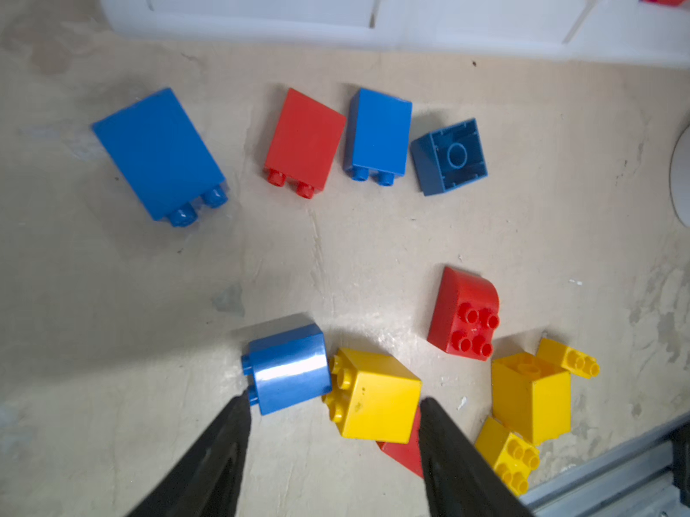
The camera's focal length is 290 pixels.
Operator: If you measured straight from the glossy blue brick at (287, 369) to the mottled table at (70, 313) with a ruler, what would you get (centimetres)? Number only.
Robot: 10
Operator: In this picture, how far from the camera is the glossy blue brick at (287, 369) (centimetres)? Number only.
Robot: 15
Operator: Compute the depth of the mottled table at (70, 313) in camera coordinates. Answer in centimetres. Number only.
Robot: 13
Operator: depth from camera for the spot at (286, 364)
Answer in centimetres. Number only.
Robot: 15
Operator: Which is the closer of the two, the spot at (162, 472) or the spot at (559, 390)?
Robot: spot at (162, 472)
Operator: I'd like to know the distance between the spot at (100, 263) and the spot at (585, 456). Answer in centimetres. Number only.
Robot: 36
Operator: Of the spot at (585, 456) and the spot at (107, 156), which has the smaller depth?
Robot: spot at (107, 156)
